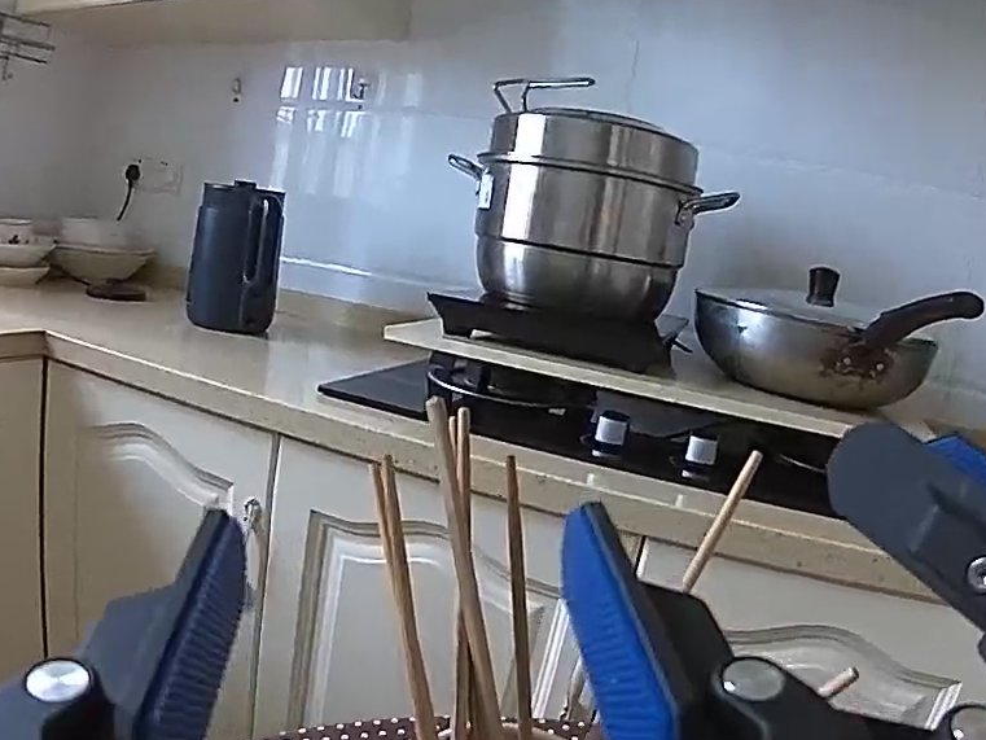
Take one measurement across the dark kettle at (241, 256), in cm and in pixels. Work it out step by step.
Actual size ≈ 13.6 cm
Edges: (192, 252), (279, 260)
Size in pixels = √((279 − 192)² + (260 − 252)²) = 87 px
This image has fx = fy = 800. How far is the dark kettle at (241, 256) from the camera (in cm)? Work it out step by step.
Depth = focal length × actual size / size in pixels = 800 × 13.6 / 87 = 125.1 cm
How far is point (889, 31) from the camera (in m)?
1.018
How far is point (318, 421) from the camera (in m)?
0.828
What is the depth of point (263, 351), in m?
1.107
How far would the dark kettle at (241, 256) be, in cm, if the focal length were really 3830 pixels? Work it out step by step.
Depth = focal length × actual size / size in pixels = 3830 × 13.6 / 87 = 598.7 cm
